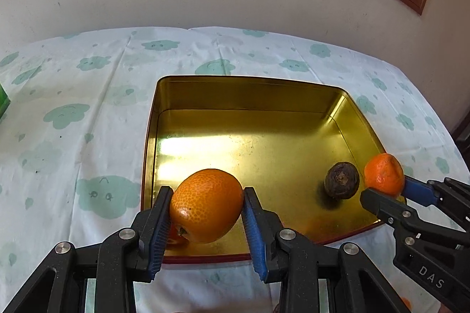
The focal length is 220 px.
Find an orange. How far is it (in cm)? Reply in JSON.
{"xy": [205, 205], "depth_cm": 9.7}
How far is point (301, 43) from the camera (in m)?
0.426
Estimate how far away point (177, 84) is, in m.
0.229
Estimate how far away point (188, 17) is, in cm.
51.8
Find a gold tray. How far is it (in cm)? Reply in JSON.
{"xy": [277, 134], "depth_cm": 24.6}
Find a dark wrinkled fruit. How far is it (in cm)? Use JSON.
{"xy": [342, 178], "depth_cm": 18.3}
